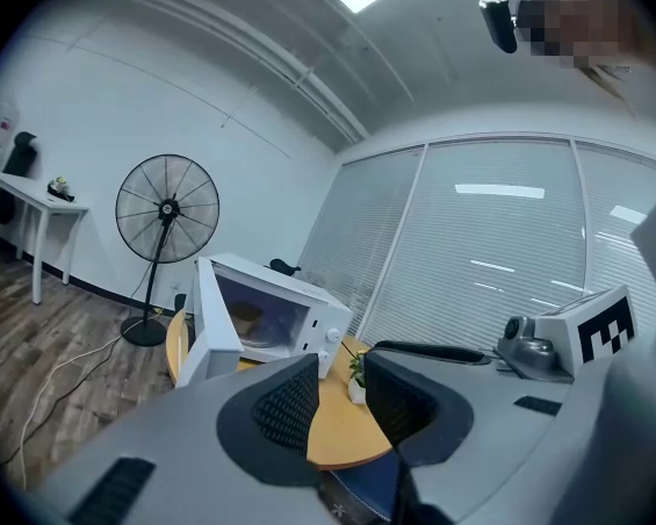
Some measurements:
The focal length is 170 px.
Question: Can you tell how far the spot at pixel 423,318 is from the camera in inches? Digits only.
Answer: 33.5

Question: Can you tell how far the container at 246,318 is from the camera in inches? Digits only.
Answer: 20.2

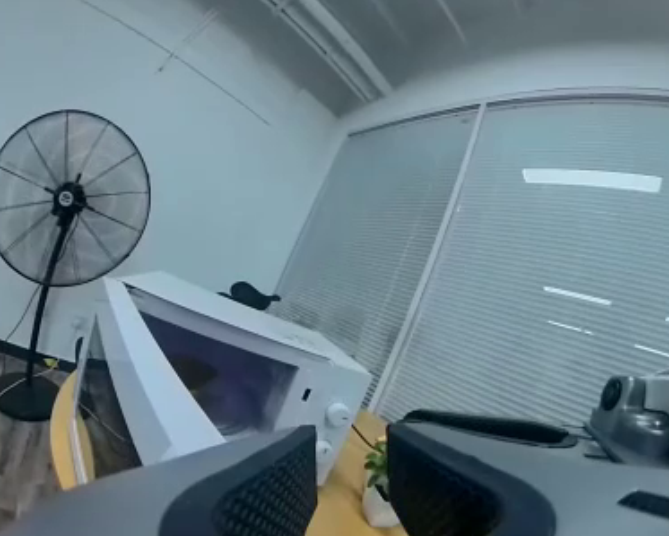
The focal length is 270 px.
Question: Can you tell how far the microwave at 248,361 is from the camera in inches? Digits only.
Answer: 23.5

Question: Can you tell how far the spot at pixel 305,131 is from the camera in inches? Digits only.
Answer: 83.8

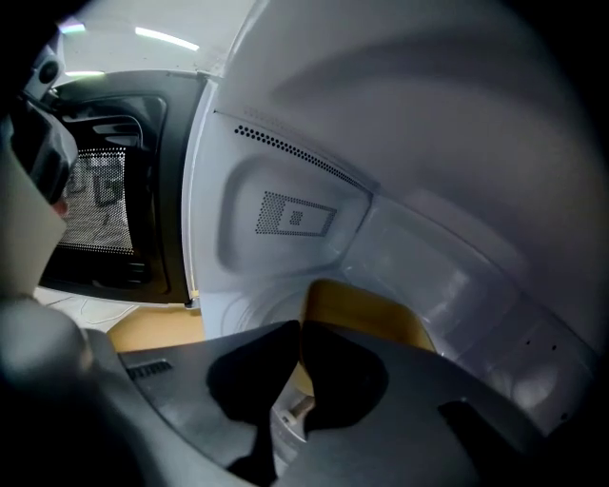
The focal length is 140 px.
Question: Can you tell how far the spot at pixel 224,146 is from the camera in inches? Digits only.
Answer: 3.2

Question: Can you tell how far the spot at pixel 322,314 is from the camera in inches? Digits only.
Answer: 5.8

